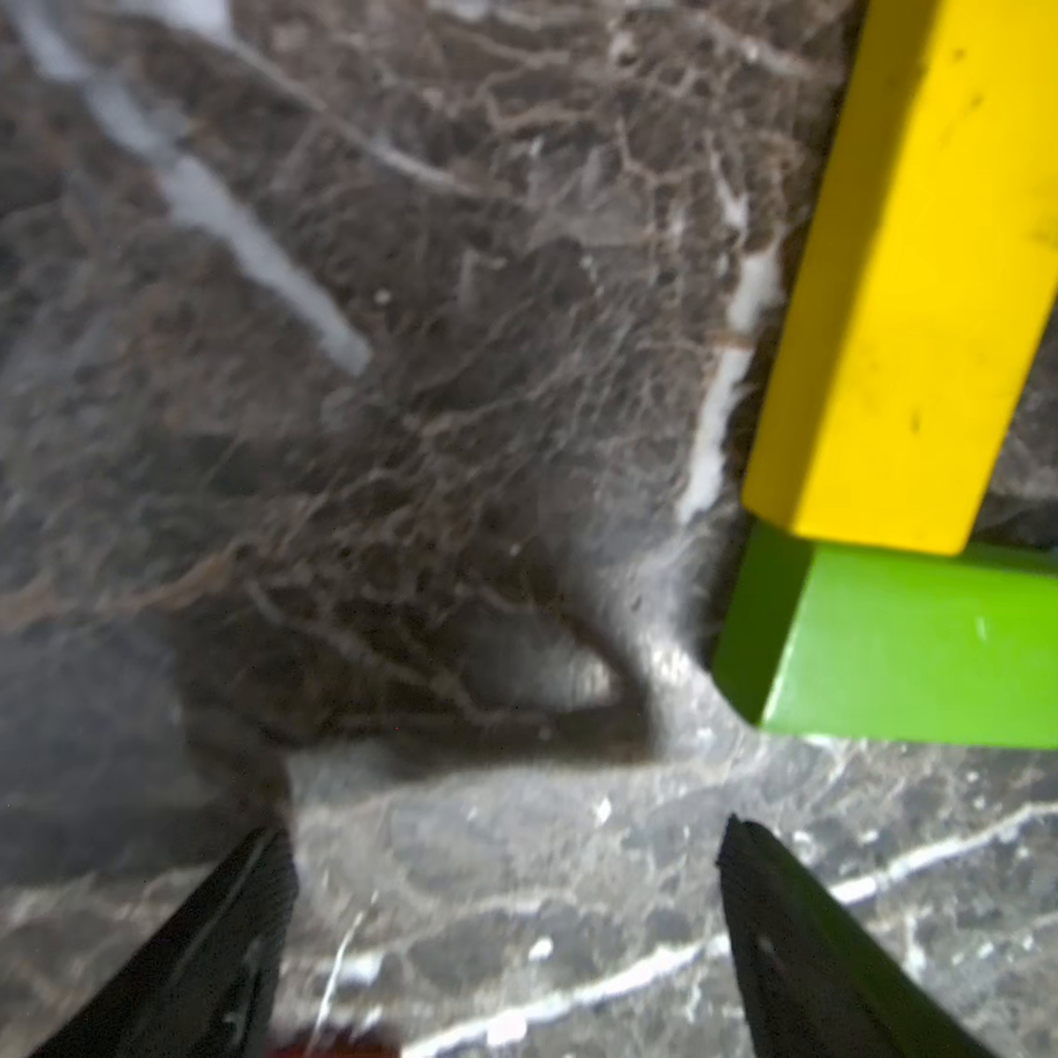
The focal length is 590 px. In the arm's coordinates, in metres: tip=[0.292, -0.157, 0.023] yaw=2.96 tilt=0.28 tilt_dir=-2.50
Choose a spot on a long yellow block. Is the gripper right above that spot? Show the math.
Long yellow block: pixel (991, 85)
Going straight down, the gripper lands at: (488, 806)
Offset right in the image ≈ 0.058 m
Offset up in the image ≈ 0.101 m
Image right, in the arm's axes = (cos(yaw), sin(yaw)) = (cos(2.96), sin(2.96)) = (-0.984, 0.181)
Image up, in the arm's axes = (-sin(yaw), cos(yaw)) = (-0.181, -0.984)
Move = offset right × image right + offset up × image up = 0.058 × (-0.984, 0.181) + 0.101 × (-0.181, -0.984) = (-0.075, -0.089) m
Target = tip + move = (0.292, -0.157) + (-0.075, -0.089) = (0.217, -0.246) m
Distance to move = √((-0.075)² + (-0.089)²) = 0.116 m
Lined up (within 0.02 m)? 0.116 ≥ 0.02, so no
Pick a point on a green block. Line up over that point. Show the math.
Green block: pixel (868, 644)
Going straight down, the gripper lands at: (488, 806)
Offset right in the image ≈ 0.054 m
Offset up in the image ≈ 0.033 m
Image right, in the arm's axes = (cos(yaw), sin(yaw)) = (cos(2.96), sin(2.96)) = (-0.984, 0.181)
Image up, in the arm's axes = (-sin(yaw), cos(yaw)) = (-0.181, -0.984)
Move = offset right × image right + offset up × image up = 0.054 × (-0.984, 0.181) + 0.033 × (-0.181, -0.984) = (-0.059, -0.023) m
Target = tip + move = (0.292, -0.157) + (-0.059, -0.023) = (0.233, -0.180) m
Distance to move = √((-0.059)² + (-0.023)²) = 0.063 m
Lined up before moving (within 0.02 m)? 0.063 ≥ 0.02, so no
